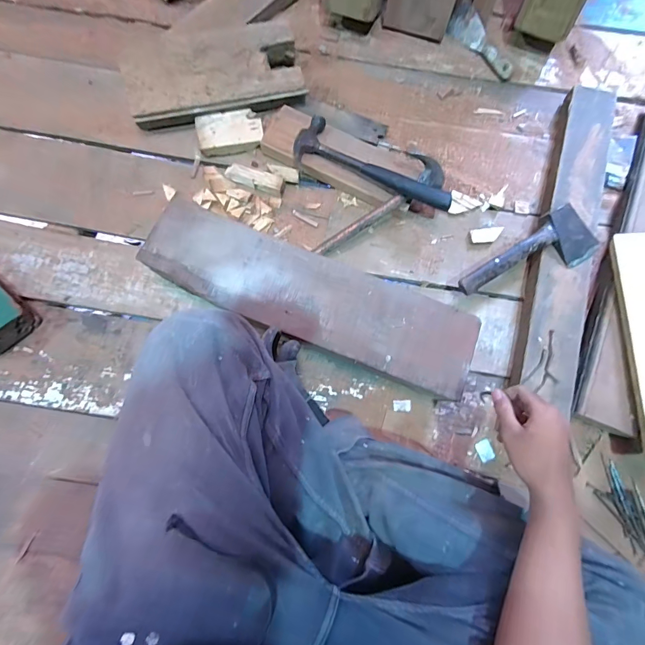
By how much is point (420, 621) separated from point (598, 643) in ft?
0.539

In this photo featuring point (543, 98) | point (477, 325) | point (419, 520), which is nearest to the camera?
point (419, 520)

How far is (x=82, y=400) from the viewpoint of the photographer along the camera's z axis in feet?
2.070

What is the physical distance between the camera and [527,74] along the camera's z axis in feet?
2.565

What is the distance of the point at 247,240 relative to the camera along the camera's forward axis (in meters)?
0.589

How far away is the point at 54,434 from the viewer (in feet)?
2.052

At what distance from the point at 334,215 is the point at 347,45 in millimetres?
429

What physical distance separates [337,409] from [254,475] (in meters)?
0.267

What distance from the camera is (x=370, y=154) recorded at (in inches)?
27.80

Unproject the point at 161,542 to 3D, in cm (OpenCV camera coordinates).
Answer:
(-15.0, 20.5, 32.8)

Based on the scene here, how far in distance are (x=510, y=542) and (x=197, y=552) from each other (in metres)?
0.339

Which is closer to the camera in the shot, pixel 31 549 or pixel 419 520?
pixel 419 520

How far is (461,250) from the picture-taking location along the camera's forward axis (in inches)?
27.27

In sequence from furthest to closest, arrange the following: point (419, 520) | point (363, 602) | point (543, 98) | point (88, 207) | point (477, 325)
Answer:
point (543, 98), point (88, 207), point (477, 325), point (419, 520), point (363, 602)

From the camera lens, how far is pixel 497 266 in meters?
0.610

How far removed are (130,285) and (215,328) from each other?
0.409m

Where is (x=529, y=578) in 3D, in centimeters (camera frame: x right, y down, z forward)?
(19.8, 24.3, 32.0)

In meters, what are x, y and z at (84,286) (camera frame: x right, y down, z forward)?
(-0.451, -0.068, 0.679)

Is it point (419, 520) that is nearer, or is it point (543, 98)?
point (419, 520)

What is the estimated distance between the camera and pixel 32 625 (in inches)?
22.34

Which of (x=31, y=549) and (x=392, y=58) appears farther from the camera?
(x=392, y=58)

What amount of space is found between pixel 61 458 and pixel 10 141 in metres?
0.745

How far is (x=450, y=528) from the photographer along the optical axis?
416 millimetres
